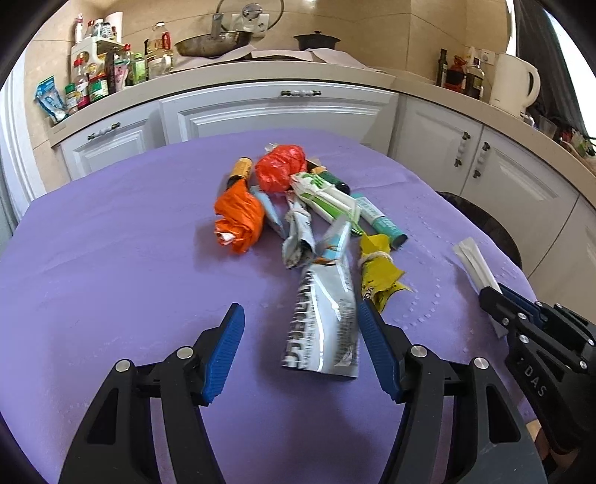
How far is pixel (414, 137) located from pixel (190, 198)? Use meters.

0.783

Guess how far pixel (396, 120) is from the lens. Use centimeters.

71.4

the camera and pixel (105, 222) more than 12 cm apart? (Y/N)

Y

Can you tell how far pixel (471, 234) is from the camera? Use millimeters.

202

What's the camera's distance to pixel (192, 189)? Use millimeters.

243

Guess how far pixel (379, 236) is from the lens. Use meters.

0.171

